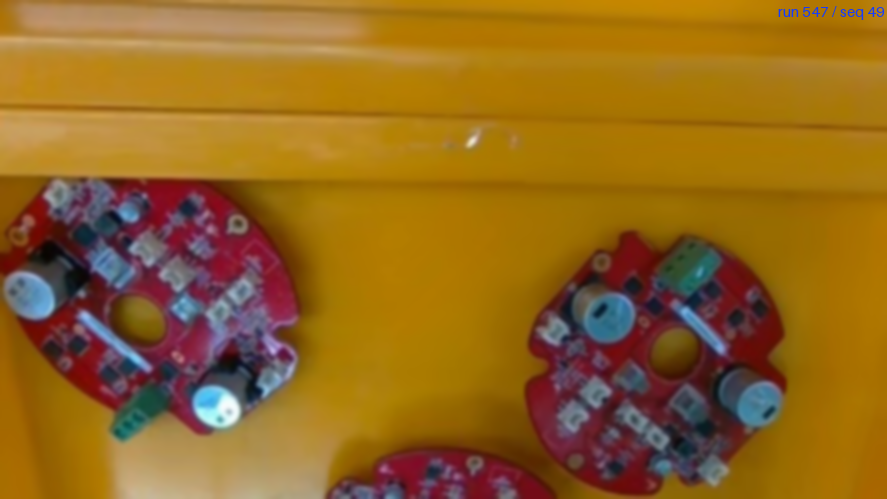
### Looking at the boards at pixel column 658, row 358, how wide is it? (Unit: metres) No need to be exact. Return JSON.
{"estimate_m": 0.09}

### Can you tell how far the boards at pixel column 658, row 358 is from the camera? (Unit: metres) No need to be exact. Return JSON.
{"estimate_m": 0.28}

